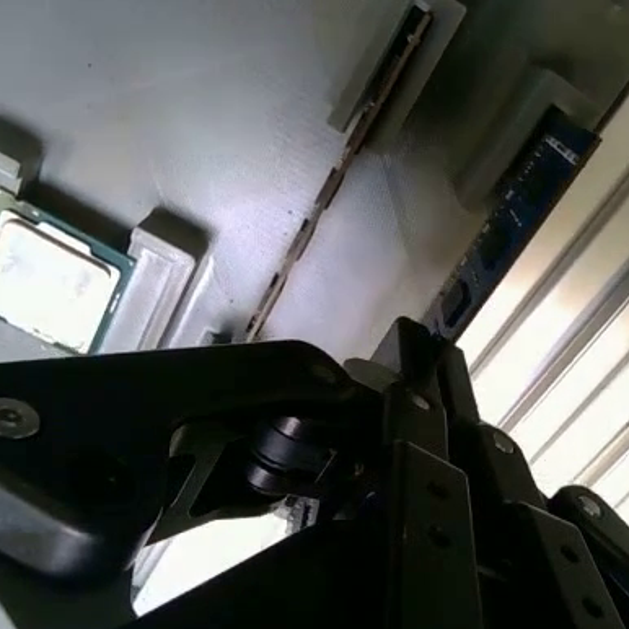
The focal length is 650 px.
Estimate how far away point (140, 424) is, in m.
0.083
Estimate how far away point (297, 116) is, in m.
0.163
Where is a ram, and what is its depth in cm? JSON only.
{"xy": [512, 220], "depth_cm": 14.1}
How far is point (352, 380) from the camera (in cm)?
11.8
